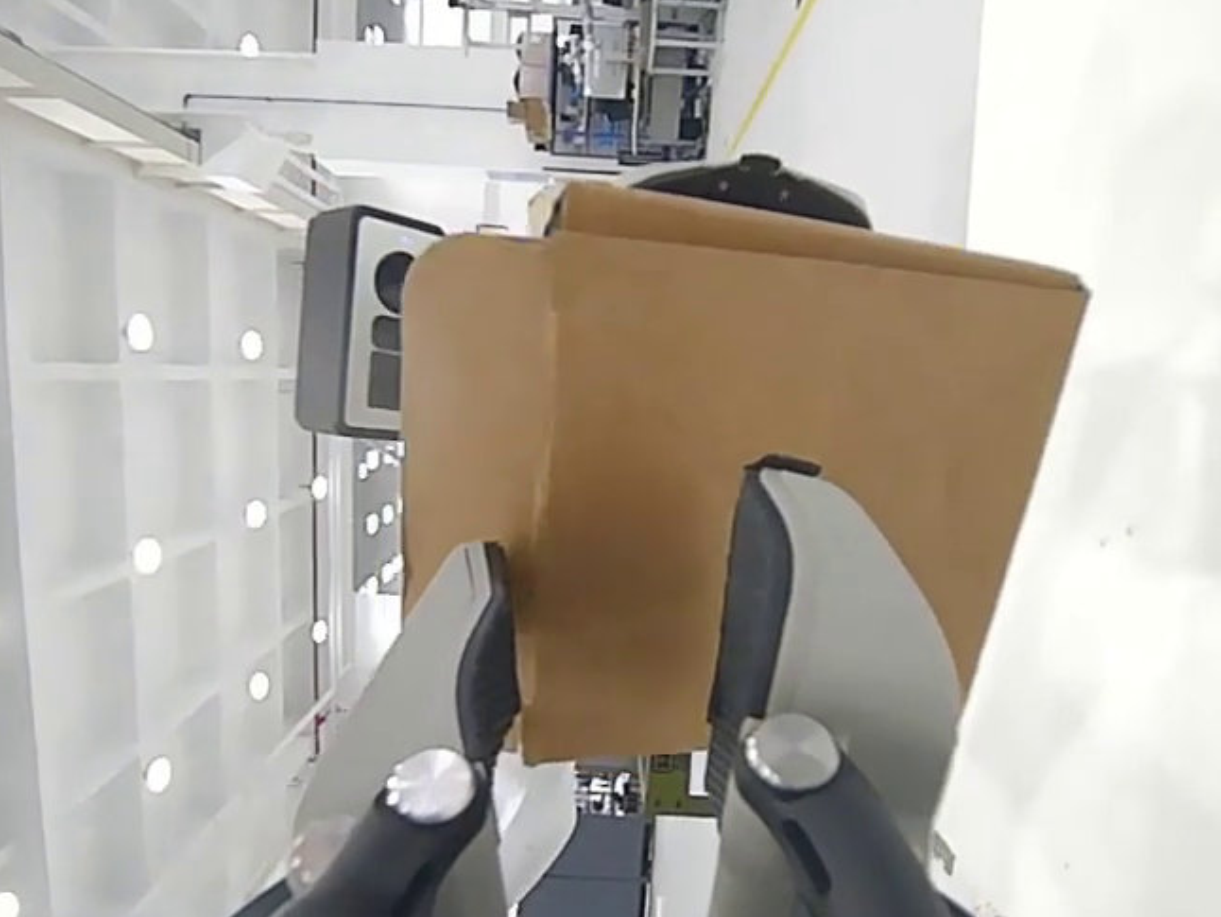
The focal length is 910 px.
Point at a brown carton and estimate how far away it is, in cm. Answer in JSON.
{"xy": [596, 377], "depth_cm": 13.5}
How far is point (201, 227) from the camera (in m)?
5.09
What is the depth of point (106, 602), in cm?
462.5
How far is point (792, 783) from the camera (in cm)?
8.3
